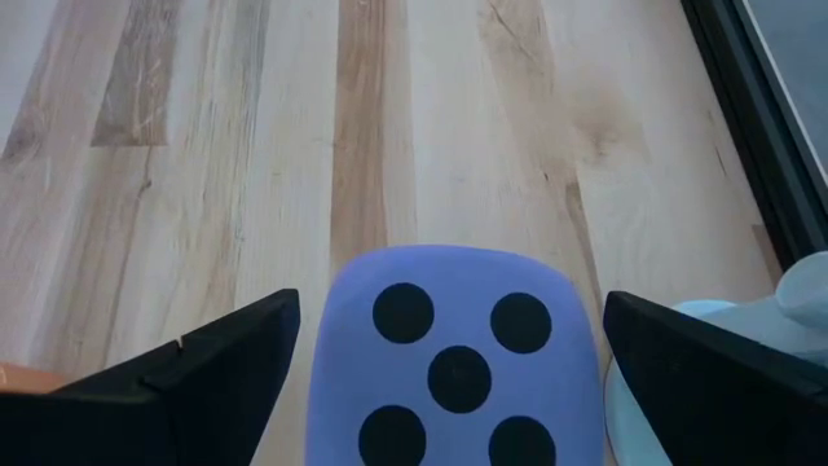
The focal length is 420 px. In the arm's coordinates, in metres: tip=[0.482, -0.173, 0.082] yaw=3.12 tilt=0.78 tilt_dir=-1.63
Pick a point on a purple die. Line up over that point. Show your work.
Purple die: at (456, 381)
Where the gripper would land: (451, 314)
Offset right in the picture ≈ 0.000 m
Offset up in the picture ≈ -0.017 m
Picture right, in the arm's axes = (cos(yaw), sin(yaw)) = (cos(3.12), sin(3.12)) = (-1.000, 0.022)
Picture up, in the arm's axes = (-sin(yaw), cos(yaw)) = (-0.022, -1.000)
Move = offset right × picture right + offset up × picture up = 0.000 × (-1.000, 0.022) + (-0.017) × (-0.022, -1.000) = (0.000, 0.017) m
New position = tip + move = (0.482, -0.173) + (0.000, 0.017) = (0.482, -0.156) m
Distance to move = √(0.000² + 0.017²) = 0.017 m
Lined up already (within 0.02 m)? 0.017 < 0.02, so yes
